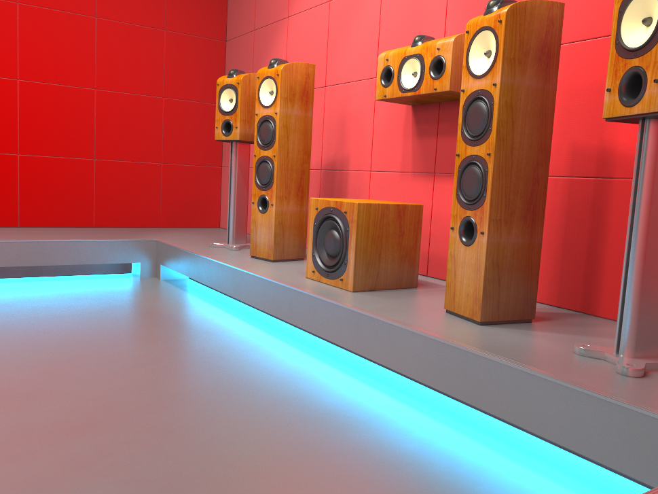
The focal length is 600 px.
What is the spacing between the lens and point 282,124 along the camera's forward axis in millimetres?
3067

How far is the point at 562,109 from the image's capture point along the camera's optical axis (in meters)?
2.30

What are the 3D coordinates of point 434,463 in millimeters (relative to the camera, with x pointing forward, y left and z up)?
(1513, -266, -542)

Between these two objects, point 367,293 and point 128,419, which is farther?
point 367,293

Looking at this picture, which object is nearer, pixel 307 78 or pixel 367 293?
pixel 367 293

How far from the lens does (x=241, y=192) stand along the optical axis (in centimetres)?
364

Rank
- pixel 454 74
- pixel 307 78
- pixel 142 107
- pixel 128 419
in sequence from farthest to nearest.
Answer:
pixel 142 107, pixel 307 78, pixel 454 74, pixel 128 419

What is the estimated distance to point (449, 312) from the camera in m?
2.11

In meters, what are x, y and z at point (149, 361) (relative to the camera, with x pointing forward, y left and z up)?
(2.19, 0.65, -0.42)

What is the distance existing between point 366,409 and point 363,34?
2.23 metres

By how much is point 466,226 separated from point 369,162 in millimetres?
1347

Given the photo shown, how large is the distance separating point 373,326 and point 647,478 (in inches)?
37.0

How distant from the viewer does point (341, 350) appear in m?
2.48

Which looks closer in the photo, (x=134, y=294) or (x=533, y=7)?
(x=533, y=7)

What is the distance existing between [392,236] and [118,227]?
9.00 ft

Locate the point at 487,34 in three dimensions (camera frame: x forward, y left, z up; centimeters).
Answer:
(193, -51, 68)

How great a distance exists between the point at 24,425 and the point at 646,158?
1758mm

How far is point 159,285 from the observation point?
3.65 m

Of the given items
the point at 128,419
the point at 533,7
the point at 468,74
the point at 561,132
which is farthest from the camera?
the point at 561,132

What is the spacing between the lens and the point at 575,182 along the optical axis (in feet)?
7.42

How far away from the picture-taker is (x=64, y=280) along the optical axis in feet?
12.0

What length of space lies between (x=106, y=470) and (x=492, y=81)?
5.07ft

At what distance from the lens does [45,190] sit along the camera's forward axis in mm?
4228
